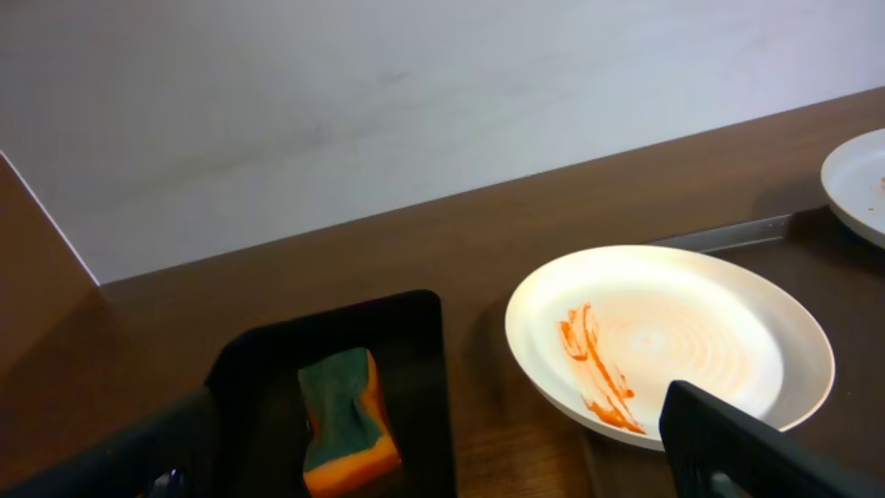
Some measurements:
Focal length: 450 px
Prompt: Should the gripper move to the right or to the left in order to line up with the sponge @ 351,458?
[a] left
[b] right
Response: [a] left

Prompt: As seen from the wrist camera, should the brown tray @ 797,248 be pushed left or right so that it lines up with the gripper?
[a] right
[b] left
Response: [b] left

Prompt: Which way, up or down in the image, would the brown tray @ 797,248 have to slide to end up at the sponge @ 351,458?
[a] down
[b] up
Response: [a] down

